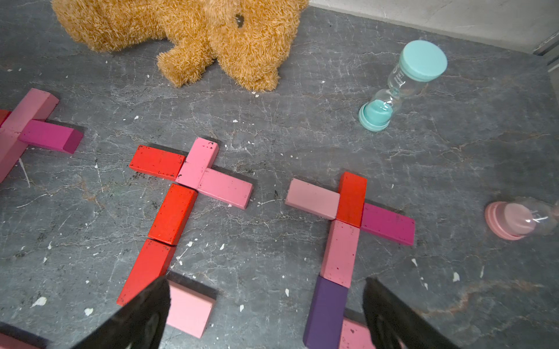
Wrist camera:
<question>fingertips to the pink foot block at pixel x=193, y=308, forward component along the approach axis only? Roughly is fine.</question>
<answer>~5 centimeters</answer>
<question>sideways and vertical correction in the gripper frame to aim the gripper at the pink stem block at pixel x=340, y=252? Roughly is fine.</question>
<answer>Right 8 centimeters and down 8 centimeters</answer>
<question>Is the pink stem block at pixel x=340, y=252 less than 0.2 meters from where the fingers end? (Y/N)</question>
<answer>Y</answer>
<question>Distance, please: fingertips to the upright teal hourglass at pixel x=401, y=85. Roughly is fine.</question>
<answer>~24 centimeters</answer>
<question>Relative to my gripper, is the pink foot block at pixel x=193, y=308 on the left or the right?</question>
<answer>Left</answer>
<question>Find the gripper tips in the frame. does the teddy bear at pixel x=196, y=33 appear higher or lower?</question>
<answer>Higher</answer>
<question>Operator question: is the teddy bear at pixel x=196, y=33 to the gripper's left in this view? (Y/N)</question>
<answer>Y</answer>
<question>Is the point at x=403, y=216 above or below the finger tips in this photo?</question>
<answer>Above</answer>
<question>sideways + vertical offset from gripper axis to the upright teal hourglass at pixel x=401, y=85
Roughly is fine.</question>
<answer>Right 14 centimeters and up 7 centimeters</answer>
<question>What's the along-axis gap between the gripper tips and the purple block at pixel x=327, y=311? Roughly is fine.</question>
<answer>~6 centimeters</answer>
